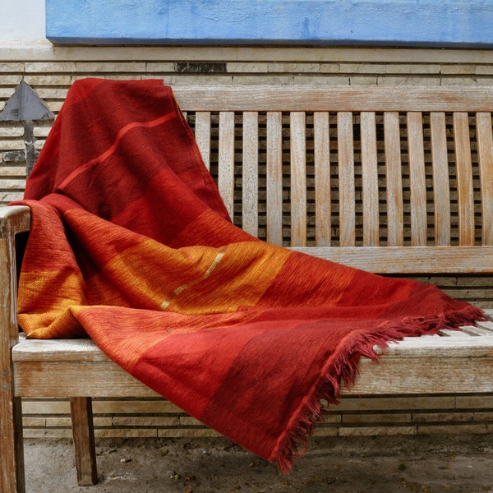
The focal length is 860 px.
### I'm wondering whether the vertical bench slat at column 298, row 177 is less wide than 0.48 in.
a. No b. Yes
a

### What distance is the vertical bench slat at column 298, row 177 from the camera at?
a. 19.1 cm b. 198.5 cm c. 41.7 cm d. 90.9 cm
b

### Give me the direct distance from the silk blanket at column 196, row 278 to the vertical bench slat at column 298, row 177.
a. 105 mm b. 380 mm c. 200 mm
b

